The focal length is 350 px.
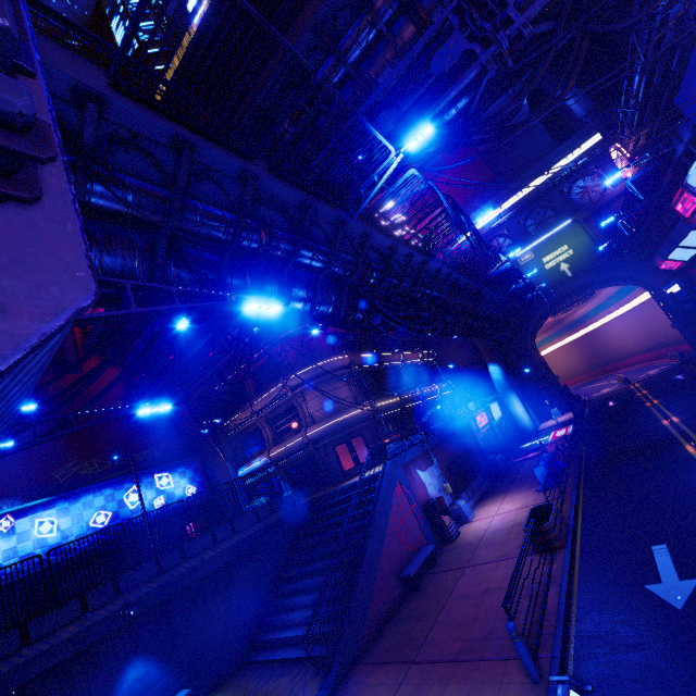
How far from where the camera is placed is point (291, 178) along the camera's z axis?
8.80 meters

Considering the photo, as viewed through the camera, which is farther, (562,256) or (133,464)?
(562,256)

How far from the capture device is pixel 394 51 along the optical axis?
39.3 ft

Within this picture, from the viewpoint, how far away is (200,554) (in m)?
15.1

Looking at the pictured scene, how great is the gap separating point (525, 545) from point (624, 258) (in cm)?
3802

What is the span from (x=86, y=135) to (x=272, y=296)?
5.27 meters

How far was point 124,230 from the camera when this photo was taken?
7066 millimetres

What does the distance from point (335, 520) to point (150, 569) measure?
8040 mm

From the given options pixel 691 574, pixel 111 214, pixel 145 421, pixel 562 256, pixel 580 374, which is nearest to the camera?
pixel 111 214

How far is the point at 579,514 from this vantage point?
1412 cm

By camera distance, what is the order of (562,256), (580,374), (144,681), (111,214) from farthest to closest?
(580,374), (562,256), (144,681), (111,214)

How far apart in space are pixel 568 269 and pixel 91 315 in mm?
44754

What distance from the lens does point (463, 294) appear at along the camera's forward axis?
21672 millimetres

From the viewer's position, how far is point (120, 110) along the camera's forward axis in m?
5.66

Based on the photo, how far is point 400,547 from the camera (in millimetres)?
14992

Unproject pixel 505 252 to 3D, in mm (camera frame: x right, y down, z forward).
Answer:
(20306, -12296, 44969)

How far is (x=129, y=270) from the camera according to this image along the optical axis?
6844 mm

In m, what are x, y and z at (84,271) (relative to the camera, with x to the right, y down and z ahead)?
(-2.42, -0.70, 3.19)

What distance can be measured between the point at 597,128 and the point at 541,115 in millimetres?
39537

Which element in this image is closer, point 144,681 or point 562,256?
point 144,681

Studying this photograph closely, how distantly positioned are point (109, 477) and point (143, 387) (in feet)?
17.8

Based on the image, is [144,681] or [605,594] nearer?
[605,594]

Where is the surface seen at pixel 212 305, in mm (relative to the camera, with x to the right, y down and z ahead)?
(-2009, -637, 5164)
